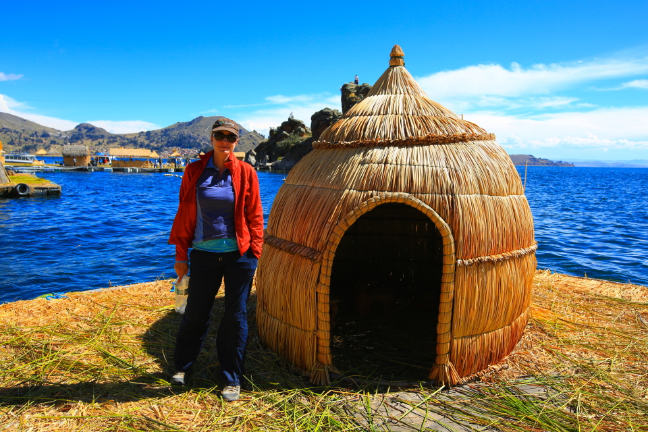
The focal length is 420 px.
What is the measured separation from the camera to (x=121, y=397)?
356cm

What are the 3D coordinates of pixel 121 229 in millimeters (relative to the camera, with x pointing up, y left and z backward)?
(-671, 9801, -20141)

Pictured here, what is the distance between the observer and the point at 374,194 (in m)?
3.85

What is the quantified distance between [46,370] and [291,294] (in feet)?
7.79

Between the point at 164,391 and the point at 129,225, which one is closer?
the point at 164,391

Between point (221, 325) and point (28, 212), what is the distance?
26060mm

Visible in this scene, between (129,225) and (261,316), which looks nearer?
(261,316)

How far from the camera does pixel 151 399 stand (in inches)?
140

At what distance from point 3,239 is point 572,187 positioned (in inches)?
2918

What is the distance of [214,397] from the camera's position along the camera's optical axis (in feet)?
11.8

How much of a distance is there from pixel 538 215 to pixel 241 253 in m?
29.0

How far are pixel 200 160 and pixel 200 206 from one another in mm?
426

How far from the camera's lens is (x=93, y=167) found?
78.8 metres

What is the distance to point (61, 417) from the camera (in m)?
3.23

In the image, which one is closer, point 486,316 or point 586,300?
point 486,316

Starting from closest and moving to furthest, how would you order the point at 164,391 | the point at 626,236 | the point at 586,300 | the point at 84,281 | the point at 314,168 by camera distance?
the point at 164,391
the point at 314,168
the point at 586,300
the point at 84,281
the point at 626,236

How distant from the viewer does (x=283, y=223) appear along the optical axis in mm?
4488

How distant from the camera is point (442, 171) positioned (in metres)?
3.92

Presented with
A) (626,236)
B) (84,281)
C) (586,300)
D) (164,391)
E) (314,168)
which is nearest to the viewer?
(164,391)

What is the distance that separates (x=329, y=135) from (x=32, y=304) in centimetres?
465

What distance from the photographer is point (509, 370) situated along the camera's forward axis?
4168mm

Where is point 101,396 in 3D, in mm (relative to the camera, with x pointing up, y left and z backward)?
(-1547, 1906, -3561)

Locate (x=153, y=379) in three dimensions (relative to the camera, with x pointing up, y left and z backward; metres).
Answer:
(-1.52, 1.58, -3.86)
